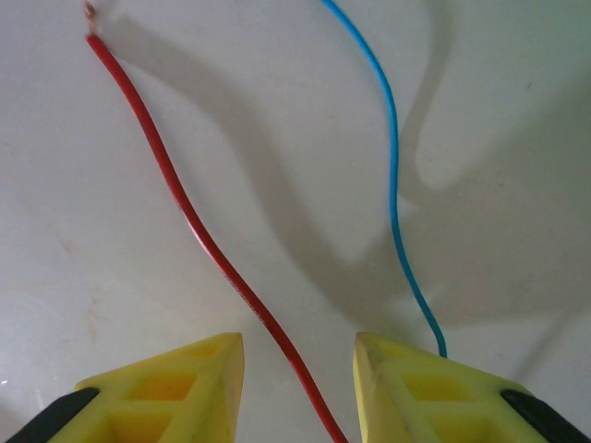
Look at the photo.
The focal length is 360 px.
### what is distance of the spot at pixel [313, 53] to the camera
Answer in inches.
3.6 inches

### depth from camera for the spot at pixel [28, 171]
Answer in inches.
4.0 inches

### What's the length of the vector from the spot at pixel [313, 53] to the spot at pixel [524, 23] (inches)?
2.0 inches

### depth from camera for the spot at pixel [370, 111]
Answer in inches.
3.6 inches

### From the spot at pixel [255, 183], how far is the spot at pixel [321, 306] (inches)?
1.5 inches

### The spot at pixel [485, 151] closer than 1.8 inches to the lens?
No

